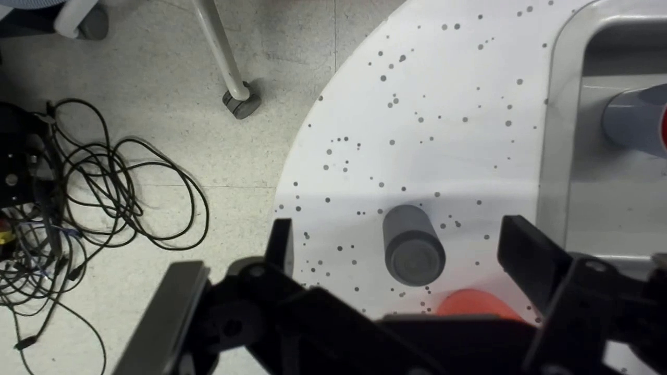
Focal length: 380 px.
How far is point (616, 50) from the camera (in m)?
0.240
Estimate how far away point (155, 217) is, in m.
0.901
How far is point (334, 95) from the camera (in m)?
0.219
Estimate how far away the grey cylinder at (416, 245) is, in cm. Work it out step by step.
Real size: about 2.5 cm
Opposite edges: (385, 248), (439, 243)
Apparent size = sqrt((439 - 385)^2 + (248 - 243)^2) = 54 px
Depth = focal length * real size / apparent size = 380 * 2.5 / 54 = 17.6 cm
